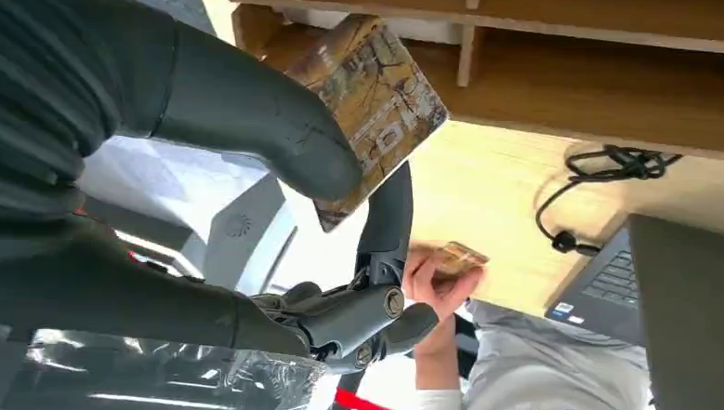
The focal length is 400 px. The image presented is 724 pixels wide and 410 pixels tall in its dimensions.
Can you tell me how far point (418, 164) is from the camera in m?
0.40

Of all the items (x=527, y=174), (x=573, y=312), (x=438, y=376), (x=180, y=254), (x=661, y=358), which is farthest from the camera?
(x=180, y=254)

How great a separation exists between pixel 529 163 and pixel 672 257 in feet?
0.43

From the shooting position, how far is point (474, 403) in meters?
0.78

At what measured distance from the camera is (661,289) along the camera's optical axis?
0.935ft

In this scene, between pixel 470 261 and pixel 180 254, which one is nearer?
pixel 470 261

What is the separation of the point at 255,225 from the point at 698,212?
4.038ft

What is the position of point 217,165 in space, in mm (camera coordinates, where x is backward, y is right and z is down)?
(-2232, -798, -216)

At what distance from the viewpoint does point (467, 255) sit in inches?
20.03

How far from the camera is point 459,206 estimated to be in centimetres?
43.7

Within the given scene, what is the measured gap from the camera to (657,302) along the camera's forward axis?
277 millimetres

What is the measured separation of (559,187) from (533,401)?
548mm

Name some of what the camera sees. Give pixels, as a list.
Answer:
- card (370, 107)

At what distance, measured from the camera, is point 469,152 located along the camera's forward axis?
36.3 cm

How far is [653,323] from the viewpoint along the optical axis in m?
0.26

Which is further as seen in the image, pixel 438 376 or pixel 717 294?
pixel 438 376

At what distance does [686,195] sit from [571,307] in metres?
0.23

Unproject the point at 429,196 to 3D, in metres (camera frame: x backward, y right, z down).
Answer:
(-0.443, 0.074, -0.009)
